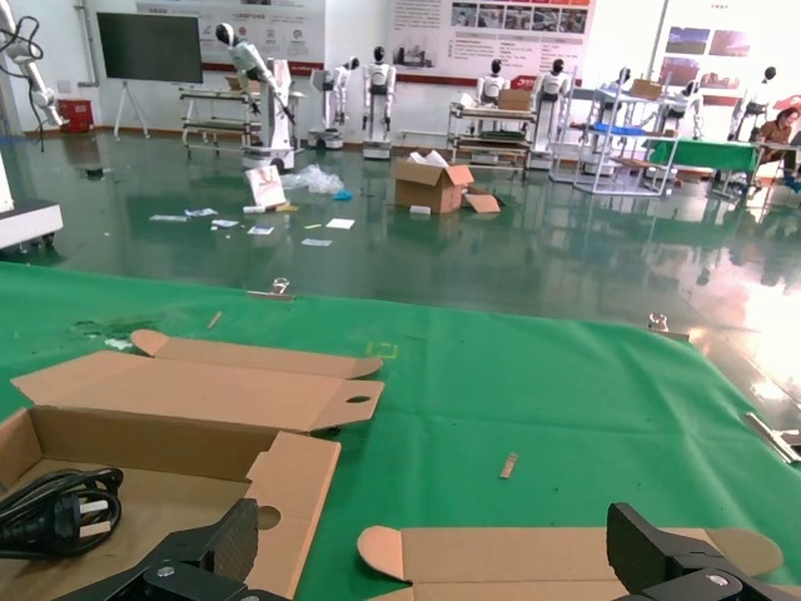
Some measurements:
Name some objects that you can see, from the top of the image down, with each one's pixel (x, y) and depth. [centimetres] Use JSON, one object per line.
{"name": "black monitor", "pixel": [155, 48], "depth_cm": 536.0}
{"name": "white humanoid robot", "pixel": [379, 78], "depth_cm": 553.1}
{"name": "white humanoid robot", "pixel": [331, 84], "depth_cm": 568.6}
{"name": "white humanoid robot", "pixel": [551, 89], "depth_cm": 507.7}
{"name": "white humanoid robot", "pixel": [757, 98], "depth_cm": 482.1}
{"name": "white humanoid robot", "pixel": [683, 102], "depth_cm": 466.0}
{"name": "red box", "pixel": [78, 113], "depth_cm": 565.7}
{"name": "white humanoid robot", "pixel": [277, 147], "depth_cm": 490.4}
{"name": "clear plastic bag", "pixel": [318, 182], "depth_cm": 461.9}
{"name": "open cardboard box", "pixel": [439, 189], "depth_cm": 397.9}
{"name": "brown cardboard scrap", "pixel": [487, 203], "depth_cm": 429.3}
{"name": "white humanoid robot", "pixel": [30, 220], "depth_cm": 259.1}
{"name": "brown cardboard scrap", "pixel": [264, 387], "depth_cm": 50.1}
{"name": "open cardboard box", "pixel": [194, 428], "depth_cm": 39.9}
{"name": "brown cardboard scrap", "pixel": [187, 473], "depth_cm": 41.2}
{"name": "black power cable", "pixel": [70, 512], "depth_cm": 32.3}
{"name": "open cardboard box", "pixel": [439, 564], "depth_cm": 34.6}

